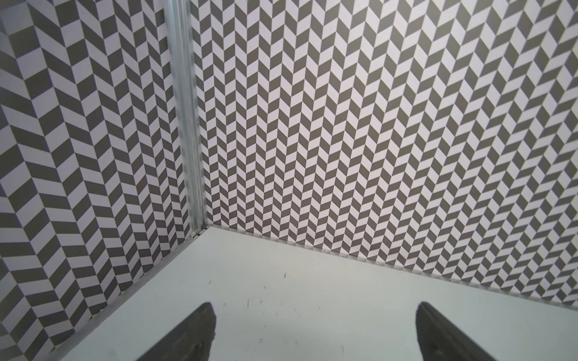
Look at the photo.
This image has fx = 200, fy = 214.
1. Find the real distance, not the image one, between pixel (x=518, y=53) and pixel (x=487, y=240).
36.1 cm.
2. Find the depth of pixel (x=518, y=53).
34.7 cm.
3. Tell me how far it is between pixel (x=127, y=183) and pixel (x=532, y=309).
89.8 cm.
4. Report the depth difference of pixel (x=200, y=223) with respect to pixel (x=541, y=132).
19.6 cm.
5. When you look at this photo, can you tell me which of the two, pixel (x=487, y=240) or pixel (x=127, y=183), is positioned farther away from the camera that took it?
Pixel (x=487, y=240).
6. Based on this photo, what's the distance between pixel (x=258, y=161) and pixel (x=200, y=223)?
25.5 cm.
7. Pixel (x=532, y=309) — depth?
46.0 cm.
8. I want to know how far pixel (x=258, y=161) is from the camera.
50.9 cm.
